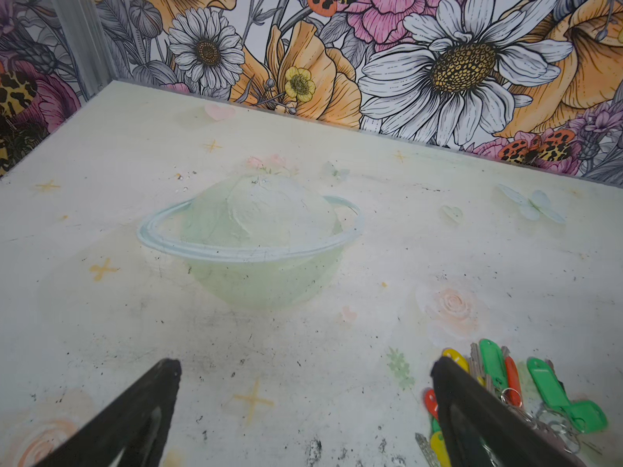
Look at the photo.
depth from camera for the spot at (411, 219)
Options: 39.1 cm | 20.5 cm
39.1 cm
depth from camera for the spot at (54, 164)
Options: 31.4 cm | 49.0 cm
31.4 cm
depth from camera for the spot at (536, 185)
Options: 110.9 cm | 52.2 cm | 24.6 cm | 235.6 cm
52.2 cm
depth from camera for the spot at (145, 174)
Options: 56.7 cm | 33.5 cm
33.5 cm
depth from camera for the spot at (443, 281)
Options: 49.2 cm | 33.3 cm
33.3 cm
depth from camera for the spot at (241, 173)
Options: 37.3 cm | 21.9 cm | 12.8 cm
37.3 cm
